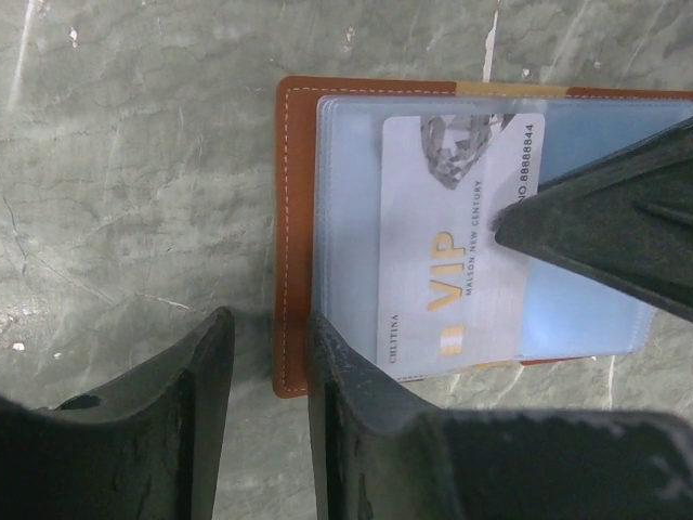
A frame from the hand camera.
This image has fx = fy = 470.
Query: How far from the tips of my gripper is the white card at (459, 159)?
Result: 7.8 cm
